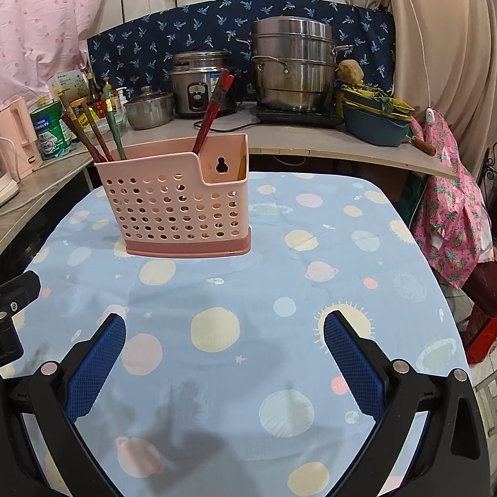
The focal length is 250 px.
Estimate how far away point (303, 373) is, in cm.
20.4
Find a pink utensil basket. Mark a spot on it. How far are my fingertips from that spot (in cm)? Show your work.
Where the fingertips would meet: at (227, 315), depth ≈ 12.9 cm
Pink utensil basket: at (180, 203), depth ≈ 28.4 cm
Forward = object depth - fingertip depth = 28.4 - 12.9 = 15.5 cm
Right of the fingertips ≈ -5.4 cm
Down from the fingertips ≈ -8.8 cm
Straight-line distance = √(forward² + right² + down²) = √(15.5² + (-5.4)² + (-8.8)²) = 18.6 cm
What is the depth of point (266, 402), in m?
0.188
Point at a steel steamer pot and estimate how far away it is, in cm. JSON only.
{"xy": [295, 51], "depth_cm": 52.1}
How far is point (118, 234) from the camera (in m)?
0.388
